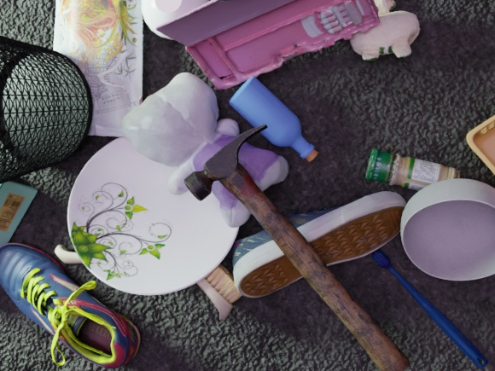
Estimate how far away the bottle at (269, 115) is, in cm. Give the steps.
Opposite edges: (239, 88), (315, 158)
Real span across the line of sight ~ 13.3 cm
Span in pixels = sqrt((315 - 239)**2 + (158 - 88)**2) = 103 px
Focal length ~ 780 px
Distance from the camera = focal length * real span / span in pixels = 780 * 13.3 / 103 = 100.7 cm
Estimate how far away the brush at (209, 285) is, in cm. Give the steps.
Opposite edges: (56, 245), (232, 307)
Real span across the line of sight ~ 24.8 cm
Span in pixels = sqrt((232 - 56)**2 + (307 - 245)**2) = 187 px
Distance from the camera = focal length * real span / span in pixels = 780 * 24.8 / 187 = 103.4 cm
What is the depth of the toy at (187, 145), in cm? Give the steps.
Opposite edges: (131, 108), (247, 220)
Real span across the line of sight ~ 20.6 cm
Span in pixels = sqrt((247 - 131)**2 + (220 - 108)**2) = 161 px
Distance from the camera = focal length * real span / span in pixels = 780 * 20.6 / 161 = 99.8 cm
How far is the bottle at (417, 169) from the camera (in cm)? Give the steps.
Opposite edges: (369, 156), (458, 176)
Real span across the line of sight ~ 11.4 cm
Span in pixels = sqrt((458 - 369)**2 + (176 - 156)**2) = 91 px
Distance from the camera = focal length * real span / span in pixels = 780 * 11.4 / 91 = 97.7 cm
